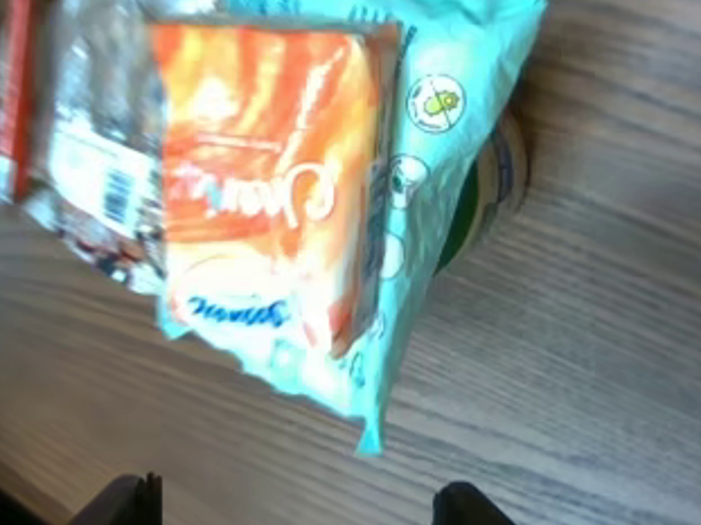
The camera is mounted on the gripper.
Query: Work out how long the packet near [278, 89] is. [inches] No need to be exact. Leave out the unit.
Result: 3
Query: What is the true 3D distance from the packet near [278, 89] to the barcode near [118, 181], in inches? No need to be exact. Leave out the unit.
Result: 7
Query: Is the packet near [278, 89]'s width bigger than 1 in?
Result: yep
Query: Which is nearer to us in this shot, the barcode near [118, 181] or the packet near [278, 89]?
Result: packet
